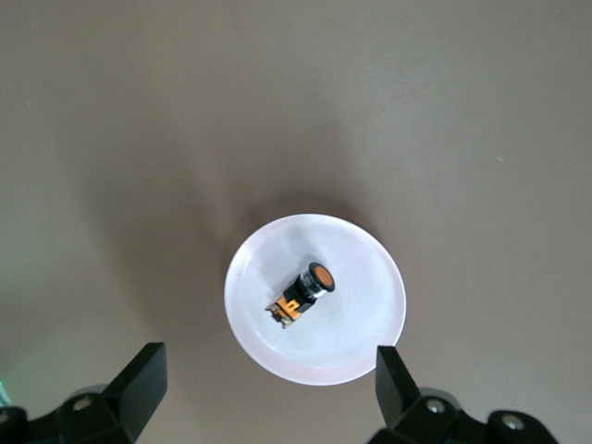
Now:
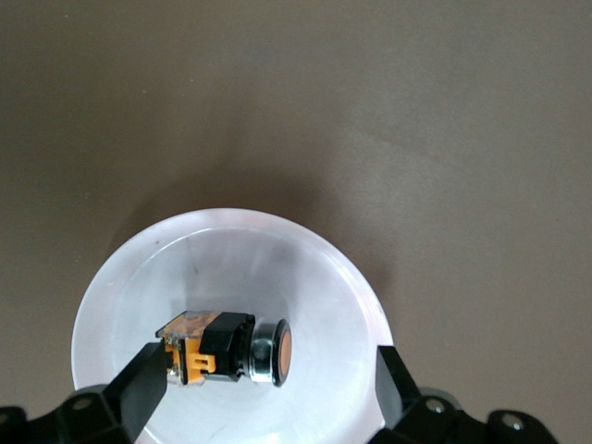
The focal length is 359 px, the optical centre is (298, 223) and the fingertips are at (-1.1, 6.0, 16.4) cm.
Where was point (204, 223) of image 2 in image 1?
[249, 249]
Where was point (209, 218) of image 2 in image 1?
[249, 245]
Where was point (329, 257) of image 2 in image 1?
[313, 219]
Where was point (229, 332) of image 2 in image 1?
[292, 285]
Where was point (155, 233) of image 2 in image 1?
[234, 270]
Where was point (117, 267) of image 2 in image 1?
[233, 297]
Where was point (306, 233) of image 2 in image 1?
[294, 217]
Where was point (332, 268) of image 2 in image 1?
[319, 223]
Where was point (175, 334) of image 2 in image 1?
[273, 303]
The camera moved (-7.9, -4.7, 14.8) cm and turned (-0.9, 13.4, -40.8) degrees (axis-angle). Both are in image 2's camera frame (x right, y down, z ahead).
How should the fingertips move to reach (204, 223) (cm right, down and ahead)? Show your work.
In image 1: (249, 249)
Lens distortion: small
With the camera's turn undone = (249, 249) rotated by (0.9, -13.4, 40.8) degrees = (163, 174)
Shift in y = 174 − 223 = -49 px
Pixels from centre = 174 − 223 = -49 px
Depth = (focal length × move down − pixels from centre × move ahead) / shift = (359 × (-4.7) − (-49) × 14.8) / (-49) = (-1687.3 − (-725.2)) / (-49) = -962.1 / (-49) = 19.6 cm
Right of the camera = (x − centre x) × depth / focal length = (204 − 298) × 19.6 / 359 = -5.1 cm
Down from the camera = (y − centre y) × depth / focal length = (223 − 223) × 19.6 / 359 = 0.0 cm
Offset = (right, down, depth) − fingertips = (-5.1, 0.0, 19.6) − (-1.1, 6.0, 16.4) = (-4.0, -6.0, 3.2) cm
Is that point where the fingertips would close? no
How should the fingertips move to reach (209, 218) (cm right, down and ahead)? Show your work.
In image 1: (249, 245)
Lens distortion: small
With the camera's turn undone = (249, 245) rotated by (0.9, -13.4, 40.8) degrees = (166, 171)
Shift in y = 171 − 218 = -47 px
Pixels from centre = 171 − 223 = -52 px
Depth = (focal length × move down − pixels from centre × move ahead) / shift = (359 × (-4.7) − (-52) × 14.8) / (-47) = (-1687.3 − (-769.6)) / (-47) = -917.7 / (-47) = 19.5 cm
Right of the camera = (x − centre x) × depth / focal length = (209 − 298) × 19.5 / 359 = -4.8 cm
Down from the camera = (y − centre y) × depth / focal length = (218 − 223) × 19.5 / 359 = -0.3 cm
Offset = (right, down, depth) − fingertips = (-4.8, -0.3, 19.5) − (-1.1, 6.0, 16.4) = (-3.7, -6.3, 3.1) cm
Is that point where the fingertips would close? no
